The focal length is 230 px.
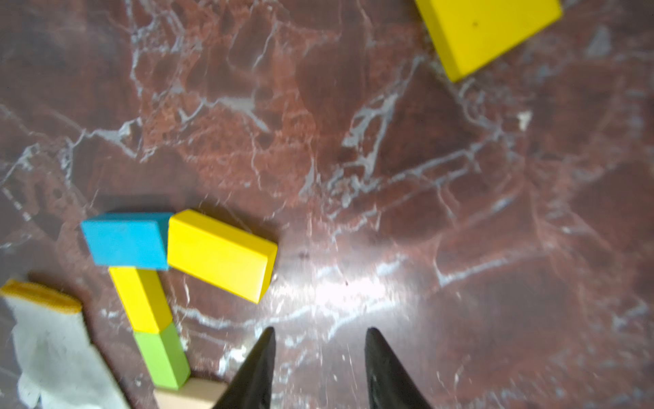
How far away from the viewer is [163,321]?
166 millimetres

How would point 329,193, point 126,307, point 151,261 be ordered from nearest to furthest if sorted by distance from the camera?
point 329,193, point 151,261, point 126,307

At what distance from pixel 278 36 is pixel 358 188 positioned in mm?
75

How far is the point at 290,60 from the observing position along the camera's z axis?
105mm

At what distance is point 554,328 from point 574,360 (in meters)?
0.02

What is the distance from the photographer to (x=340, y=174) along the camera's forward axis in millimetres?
115

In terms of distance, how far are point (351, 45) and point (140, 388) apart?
1.004ft

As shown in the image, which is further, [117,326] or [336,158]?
[117,326]

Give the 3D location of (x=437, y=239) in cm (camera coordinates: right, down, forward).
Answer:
(5.8, 1.6, 11.4)

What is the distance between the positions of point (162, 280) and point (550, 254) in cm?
22.7

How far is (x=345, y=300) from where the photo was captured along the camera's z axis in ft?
0.44

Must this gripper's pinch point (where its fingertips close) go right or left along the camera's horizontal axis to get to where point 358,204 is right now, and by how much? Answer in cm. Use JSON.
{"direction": "right", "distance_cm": 1.9}

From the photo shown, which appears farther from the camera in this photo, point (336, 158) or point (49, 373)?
point (49, 373)

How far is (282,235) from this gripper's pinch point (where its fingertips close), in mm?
55

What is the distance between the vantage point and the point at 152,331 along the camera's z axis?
16.3cm

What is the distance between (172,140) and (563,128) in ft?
0.60

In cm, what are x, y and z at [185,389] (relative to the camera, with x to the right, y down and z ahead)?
(-10.4, 13.4, 17.8)

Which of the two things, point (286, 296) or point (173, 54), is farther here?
point (286, 296)

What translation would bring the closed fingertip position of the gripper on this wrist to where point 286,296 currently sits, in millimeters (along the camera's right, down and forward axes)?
(-21, 2, 49)

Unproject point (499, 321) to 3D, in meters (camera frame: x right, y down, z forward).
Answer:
(0.093, 0.056, 0.119)

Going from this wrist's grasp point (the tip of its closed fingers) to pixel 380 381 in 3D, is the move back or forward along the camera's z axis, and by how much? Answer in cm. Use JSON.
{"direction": "back", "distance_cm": 2.2}

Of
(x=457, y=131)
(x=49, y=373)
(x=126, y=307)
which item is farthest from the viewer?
(x=49, y=373)

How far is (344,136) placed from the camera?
0.359 feet

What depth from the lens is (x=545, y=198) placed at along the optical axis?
0.10 meters

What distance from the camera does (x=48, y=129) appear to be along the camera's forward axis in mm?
148

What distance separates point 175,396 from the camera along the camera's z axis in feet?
0.58

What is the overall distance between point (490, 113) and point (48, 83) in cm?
23.9
